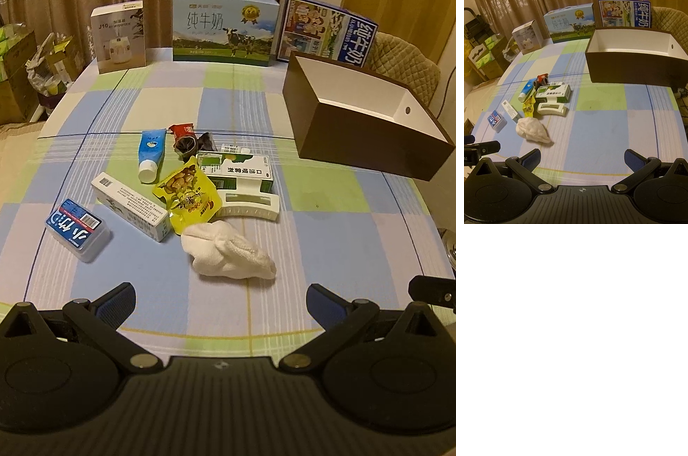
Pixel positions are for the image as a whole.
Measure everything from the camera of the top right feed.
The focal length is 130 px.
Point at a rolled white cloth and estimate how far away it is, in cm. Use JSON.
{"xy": [531, 130], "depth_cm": 28.7}
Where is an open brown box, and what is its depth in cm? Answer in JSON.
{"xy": [639, 68], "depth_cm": 33.2}
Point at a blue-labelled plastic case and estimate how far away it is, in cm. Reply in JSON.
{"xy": [496, 121], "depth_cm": 38.3}
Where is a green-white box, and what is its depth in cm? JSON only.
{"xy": [553, 93], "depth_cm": 39.5}
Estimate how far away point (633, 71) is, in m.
0.346
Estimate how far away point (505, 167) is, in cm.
7.4
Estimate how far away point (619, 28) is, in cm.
42.8
